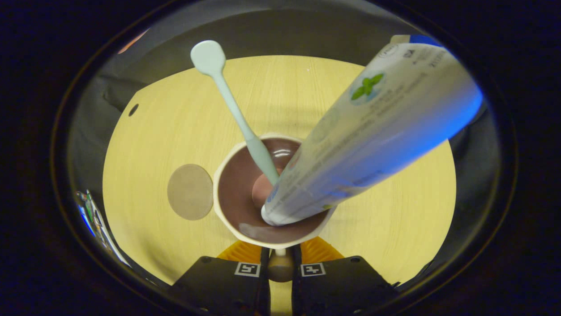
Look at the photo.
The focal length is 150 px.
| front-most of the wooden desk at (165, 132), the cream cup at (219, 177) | The cream cup |
